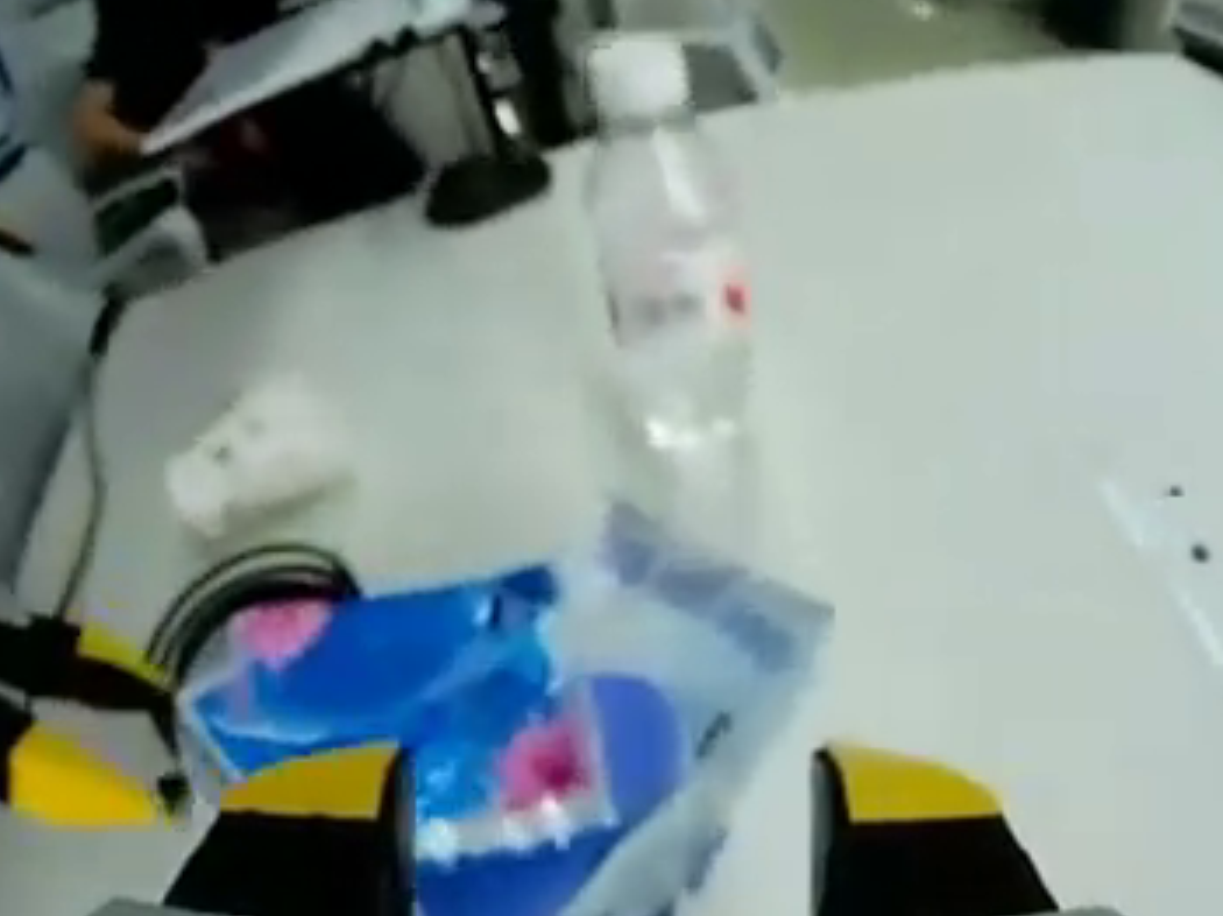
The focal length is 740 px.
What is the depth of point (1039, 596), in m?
0.24
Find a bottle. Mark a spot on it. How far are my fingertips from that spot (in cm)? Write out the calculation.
Where the fingertips would meet: pixel (655, 724), depth: about 12.8 cm
Bottle: pixel (662, 194), depth: about 24.0 cm
Forward = object depth - fingertip depth = 24.0 - 12.8 = 11.2 cm
Right of the fingertips: about 1.2 cm
Down from the fingertips: about -13.2 cm
Straight-line distance = sqrt(forward^2 + right^2 + down^2) = sqrt(11.2^2 + 1.2^2 + (-13.2)^2) = 17.4 cm
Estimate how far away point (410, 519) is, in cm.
33.1
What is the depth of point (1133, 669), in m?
0.21
